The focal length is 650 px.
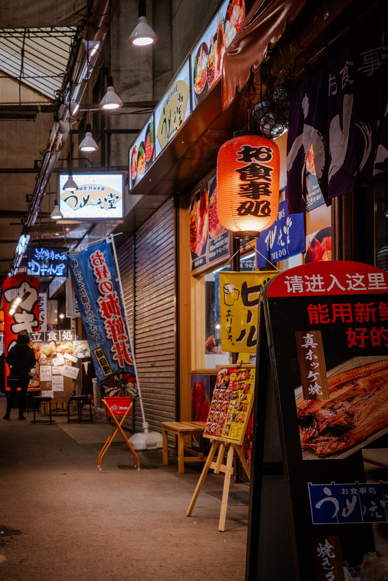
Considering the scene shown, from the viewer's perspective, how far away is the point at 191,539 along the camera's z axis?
233 inches

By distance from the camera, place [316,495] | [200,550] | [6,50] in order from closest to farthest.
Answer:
[316,495]
[200,550]
[6,50]

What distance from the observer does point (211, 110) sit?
25.9ft

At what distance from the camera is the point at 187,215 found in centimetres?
1180

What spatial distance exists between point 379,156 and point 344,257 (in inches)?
63.8

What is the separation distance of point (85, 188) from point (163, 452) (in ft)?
19.2

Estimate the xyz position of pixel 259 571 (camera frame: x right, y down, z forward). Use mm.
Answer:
(394, 1683, 3867)

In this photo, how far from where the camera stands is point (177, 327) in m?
11.7

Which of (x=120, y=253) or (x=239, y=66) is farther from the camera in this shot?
(x=120, y=253)

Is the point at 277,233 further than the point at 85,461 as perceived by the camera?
No

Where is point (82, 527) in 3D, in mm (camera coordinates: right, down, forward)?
(-1108, 2351, 6395)

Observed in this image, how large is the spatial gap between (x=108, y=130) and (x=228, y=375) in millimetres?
9809

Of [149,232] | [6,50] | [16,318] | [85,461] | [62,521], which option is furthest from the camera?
[16,318]

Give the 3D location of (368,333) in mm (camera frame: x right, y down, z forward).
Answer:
(990, 246, 3666)

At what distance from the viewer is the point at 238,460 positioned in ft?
28.3

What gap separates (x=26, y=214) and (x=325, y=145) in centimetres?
1739

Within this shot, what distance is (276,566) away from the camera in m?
3.86

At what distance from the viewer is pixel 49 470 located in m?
9.88

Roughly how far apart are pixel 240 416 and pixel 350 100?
3056 mm

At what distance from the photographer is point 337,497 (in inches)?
133

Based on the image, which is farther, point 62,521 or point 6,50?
point 6,50

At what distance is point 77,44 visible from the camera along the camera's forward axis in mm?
9859

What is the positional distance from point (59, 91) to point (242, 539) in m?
9.00
